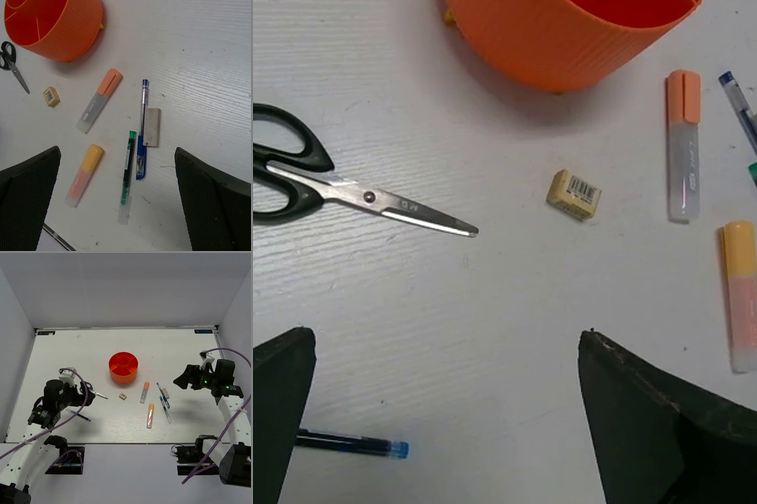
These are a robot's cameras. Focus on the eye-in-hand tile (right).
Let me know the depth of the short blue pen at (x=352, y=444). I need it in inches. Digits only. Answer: 10.4
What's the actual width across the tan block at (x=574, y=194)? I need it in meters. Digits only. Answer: 0.025
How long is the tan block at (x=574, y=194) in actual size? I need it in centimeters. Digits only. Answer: 3.6
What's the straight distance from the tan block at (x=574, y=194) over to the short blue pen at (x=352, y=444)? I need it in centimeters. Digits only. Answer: 21.0
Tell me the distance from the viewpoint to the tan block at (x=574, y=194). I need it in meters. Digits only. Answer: 0.318
